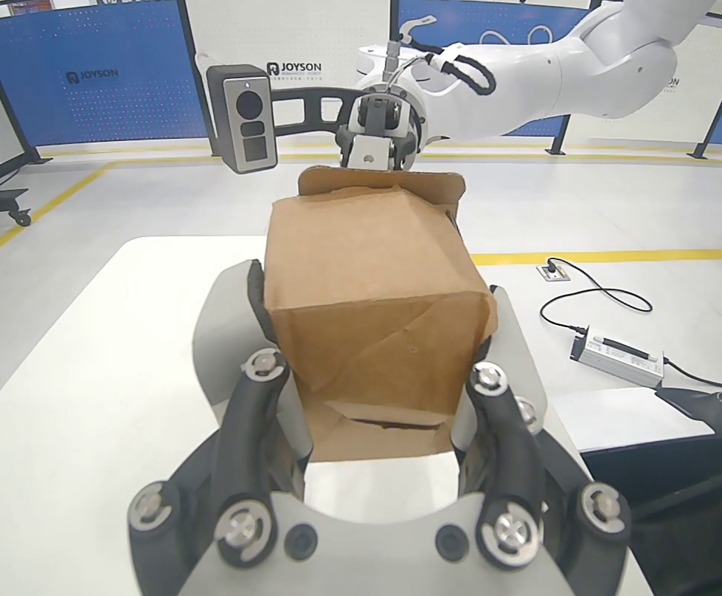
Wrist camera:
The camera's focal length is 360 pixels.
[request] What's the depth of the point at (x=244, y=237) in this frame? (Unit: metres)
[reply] 0.641 m.
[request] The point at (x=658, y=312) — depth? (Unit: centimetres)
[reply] 135.8 cm.
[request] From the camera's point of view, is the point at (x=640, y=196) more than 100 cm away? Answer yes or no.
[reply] Yes.
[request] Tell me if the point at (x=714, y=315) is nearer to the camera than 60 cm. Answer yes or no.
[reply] No.
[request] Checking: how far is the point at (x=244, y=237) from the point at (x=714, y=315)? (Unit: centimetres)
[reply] 182.8 cm.
